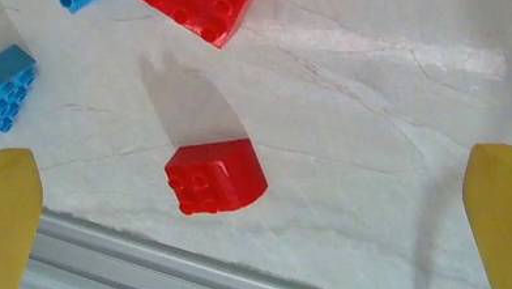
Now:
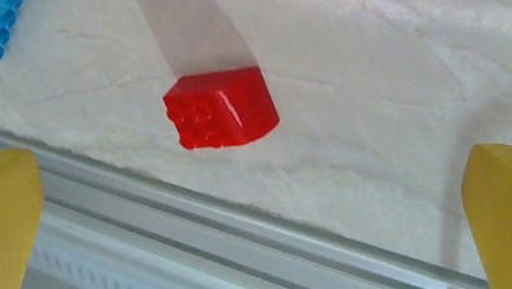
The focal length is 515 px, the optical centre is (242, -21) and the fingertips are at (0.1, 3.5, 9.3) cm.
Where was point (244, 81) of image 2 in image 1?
[237, 152]
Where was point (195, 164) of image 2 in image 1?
[190, 226]
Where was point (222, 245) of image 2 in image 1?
out of view
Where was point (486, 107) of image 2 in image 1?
[444, 175]
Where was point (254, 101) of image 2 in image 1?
[245, 169]
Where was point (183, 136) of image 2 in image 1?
[182, 203]
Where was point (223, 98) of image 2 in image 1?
[219, 168]
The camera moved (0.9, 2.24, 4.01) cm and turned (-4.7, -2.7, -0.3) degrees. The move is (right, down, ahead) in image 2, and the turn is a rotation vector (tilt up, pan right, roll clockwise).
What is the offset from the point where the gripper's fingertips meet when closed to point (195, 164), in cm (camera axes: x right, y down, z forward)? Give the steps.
Match in image 1: (190, 226)
Lens distortion: small
Without the rotation = (190, 226) rotated by (4.7, 2.7, 0.3) degrees = (215, 175)
Shift in x = 215 − 195 = 20 px
Pixels from centre = 215 − 242 = -27 px
Depth = (focal length × move right − pixels from centre × move ahead) ÷ shift = (515 × 0.9 − (-27) × 4.01) ÷ 20 = (463.5 − (-108.27)) ÷ 20 = 571.77 ÷ 20 = 28.6 cm
Right of the camera = (x − centre x) × depth ÷ focal length = (195 − 242) × 28.6 ÷ 515 = -2.6 cm
Down from the camera = (y − centre y) × depth ÷ focal length = (164 − (-21)) × 28.6 ÷ 515 = 10.3 cm
Offset = (right, down, depth) − fingertips = (-2.6, 10.3, 28.6) − (0.1, 3.5, 9.3) = (-2.7, 6.8, 19.3) cm
Between the fingers? no
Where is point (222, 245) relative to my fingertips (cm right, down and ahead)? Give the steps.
Match in image 1: out of view, so can't triangulate
Depth ≈ 30.9 cm
Right of the camera = (x − centre x) × depth ÷ focal length = (222 − 242) × 30.9 ÷ 515 = -1.2 cm
Down from the camera = (y − centre y) × depth ÷ focal length = (245 − (-21)) × 30.9 ÷ 515 = 16.0 cm
Offset = (right, down, depth) − fingertips = (-1.2, 16.0, 30.9) − (0.1, 3.5, 9.3) = (-1.3, 12.5, 21.6) cm
Between the fingers? no
